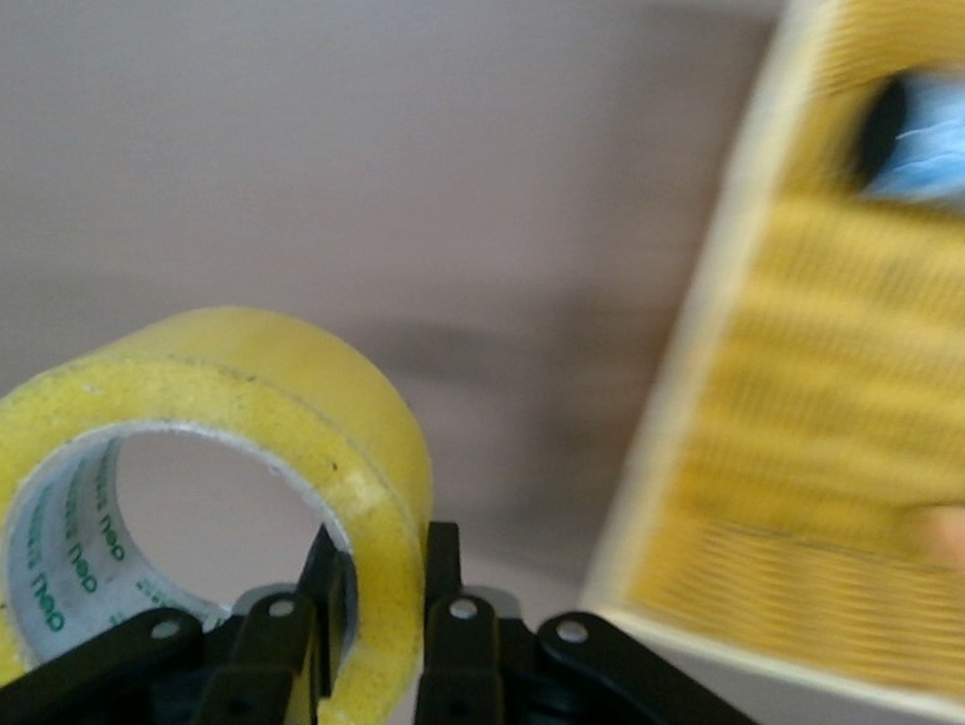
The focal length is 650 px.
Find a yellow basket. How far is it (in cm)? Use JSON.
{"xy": [798, 423], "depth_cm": 31.9}
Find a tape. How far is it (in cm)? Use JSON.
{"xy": [216, 423], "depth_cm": 12.5}
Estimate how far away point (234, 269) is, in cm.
32.0
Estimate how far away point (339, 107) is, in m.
0.30
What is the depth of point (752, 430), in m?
0.32
